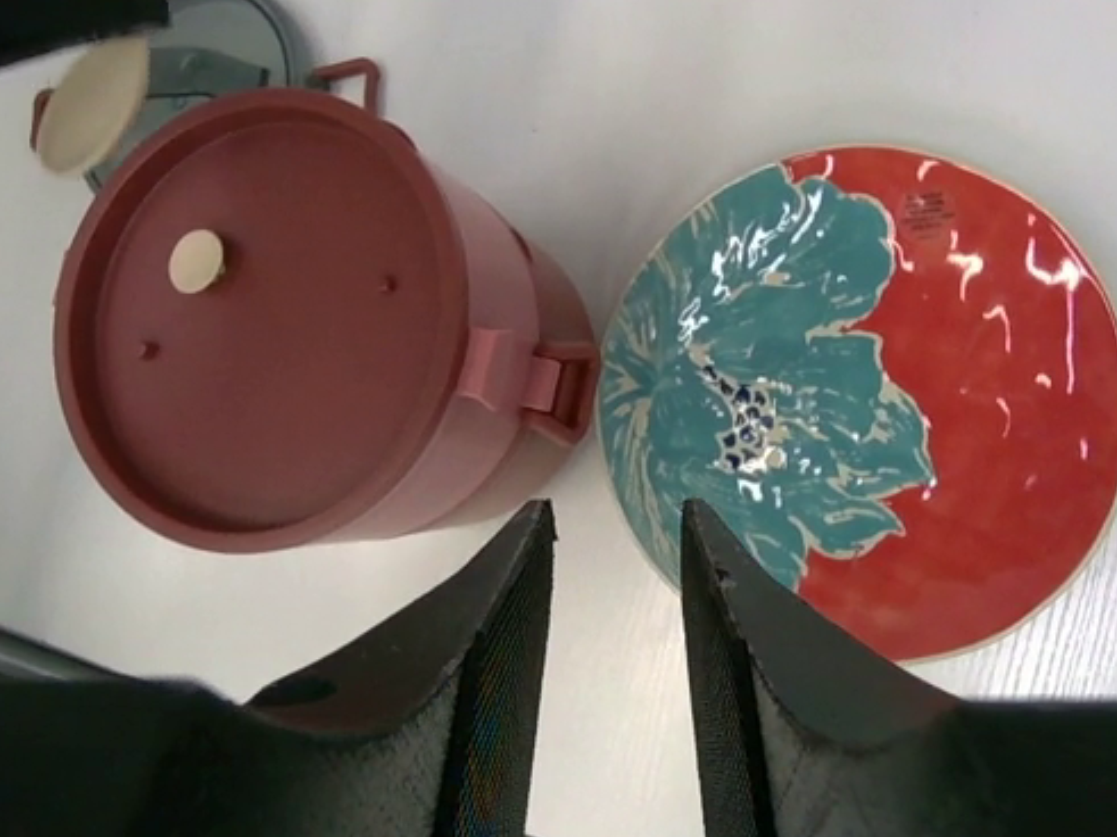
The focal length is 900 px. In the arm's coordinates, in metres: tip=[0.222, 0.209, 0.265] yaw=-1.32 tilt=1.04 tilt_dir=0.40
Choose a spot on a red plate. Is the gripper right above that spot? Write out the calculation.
Red plate: at (997, 431)
Where the gripper would land: (757, 523)
Error right in the picture: about 0.099 m
Error up in the picture: about 0.038 m
Picture right, in the arm's axes = (cos(yaw), sin(yaw)) = (cos(-1.32), sin(-1.32)) = (0.248, -0.969)
Picture up, in the arm's axes = (-sin(yaw), cos(yaw)) = (0.969, 0.248)
Move = error right * picture right + error up * picture up = 0.099 * (0.248, -0.969) + 0.038 * (0.969, 0.248) = (0.061, -0.087) m
Target = tip + move = (0.222, 0.209) + (0.061, -0.087) = (0.283, 0.122) m
Distance to move = sqrt(0.061^2 + (-0.087)^2) = 0.106 m
Lined up (within 0.02 m)? 0.106 >= 0.02, so no
